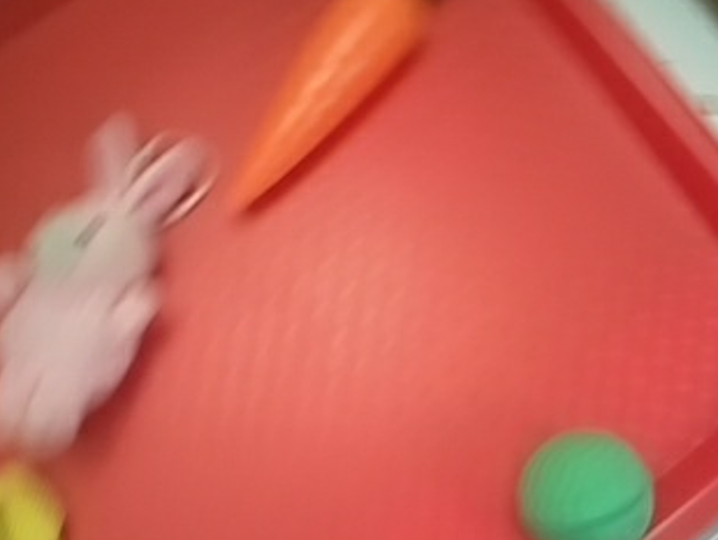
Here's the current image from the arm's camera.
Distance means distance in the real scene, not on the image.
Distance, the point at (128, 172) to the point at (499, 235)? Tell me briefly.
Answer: About 0.128 m.
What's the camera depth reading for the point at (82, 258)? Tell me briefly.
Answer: 0.240 m.
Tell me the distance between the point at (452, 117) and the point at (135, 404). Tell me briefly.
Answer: It's about 0.147 m.
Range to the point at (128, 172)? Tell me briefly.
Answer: 0.270 m, roughly.
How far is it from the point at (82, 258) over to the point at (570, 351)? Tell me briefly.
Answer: They're about 0.159 m apart.
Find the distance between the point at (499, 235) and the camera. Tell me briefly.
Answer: 0.267 m.
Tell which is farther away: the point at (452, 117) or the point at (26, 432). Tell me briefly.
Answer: The point at (452, 117).
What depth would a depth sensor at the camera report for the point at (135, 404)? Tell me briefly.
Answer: Roughly 0.254 m.
